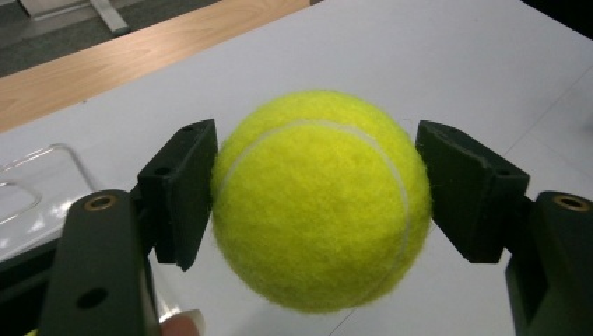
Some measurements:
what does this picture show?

it shows a close-up of a black gripper holding a tennis ball over a light-coloured surface.

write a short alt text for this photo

a bright tennis ball gripped between two black jaws over a pale tabletop.

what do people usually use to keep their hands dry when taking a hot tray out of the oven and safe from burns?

oven gloves

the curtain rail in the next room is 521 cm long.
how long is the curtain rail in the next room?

521 cm

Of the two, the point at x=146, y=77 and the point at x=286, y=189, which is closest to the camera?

The point at x=286, y=189

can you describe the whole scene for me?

a black gripper is holding a fuzzy yellow-green tennis ball between its two jaws, above a pale, plain surface. there's a clear plastic item on the left and a fingertip near the bottom edge. a strip of light wood and some grey floor show at the top left.

